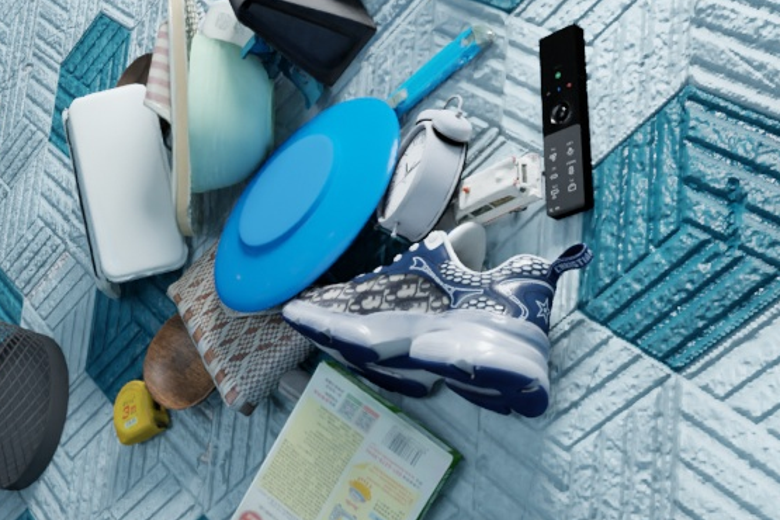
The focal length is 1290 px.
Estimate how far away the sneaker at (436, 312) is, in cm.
99.4
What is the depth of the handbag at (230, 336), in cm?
118.4
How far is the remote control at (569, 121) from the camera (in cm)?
96.5
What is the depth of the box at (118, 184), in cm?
137.6
